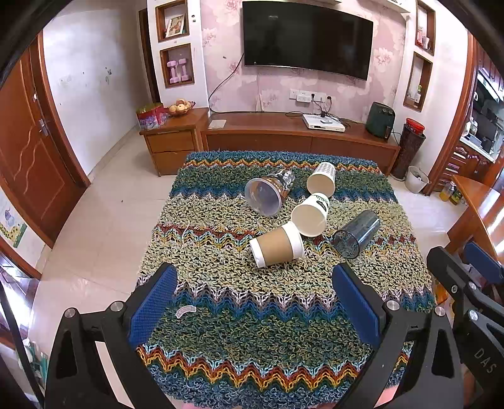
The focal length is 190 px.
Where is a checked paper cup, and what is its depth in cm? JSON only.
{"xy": [322, 182], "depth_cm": 43.2}
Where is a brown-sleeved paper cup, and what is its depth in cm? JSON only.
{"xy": [277, 244], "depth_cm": 31.6}
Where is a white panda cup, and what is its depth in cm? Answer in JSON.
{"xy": [310, 215], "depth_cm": 35.4}
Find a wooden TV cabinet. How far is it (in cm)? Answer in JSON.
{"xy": [299, 138], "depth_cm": 135.9}
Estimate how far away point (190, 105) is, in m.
1.339
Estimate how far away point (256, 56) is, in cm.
117.1
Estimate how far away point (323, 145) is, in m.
1.381
